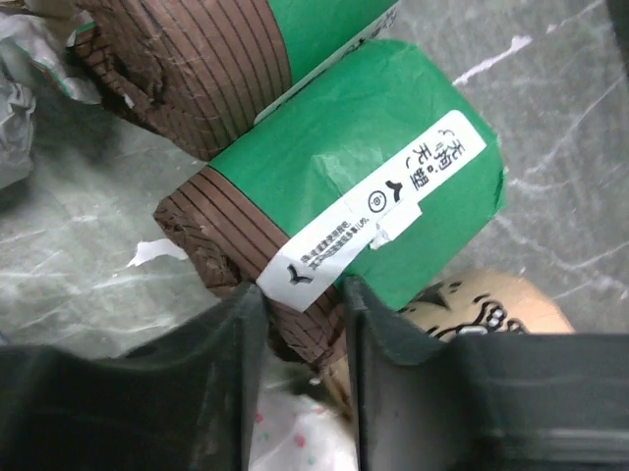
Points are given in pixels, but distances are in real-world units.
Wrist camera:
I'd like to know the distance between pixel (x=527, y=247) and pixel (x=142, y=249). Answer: Approx. 28.8 centimeters.
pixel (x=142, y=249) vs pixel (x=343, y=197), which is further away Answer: Pixel (x=142, y=249).
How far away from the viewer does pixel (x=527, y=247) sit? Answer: Approx. 31.7 centimeters.
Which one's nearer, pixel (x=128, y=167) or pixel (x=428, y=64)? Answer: Pixel (x=428, y=64).
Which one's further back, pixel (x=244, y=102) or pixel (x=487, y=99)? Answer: Pixel (x=487, y=99).
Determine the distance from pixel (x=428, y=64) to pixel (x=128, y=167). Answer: Approx. 15.7 centimeters.
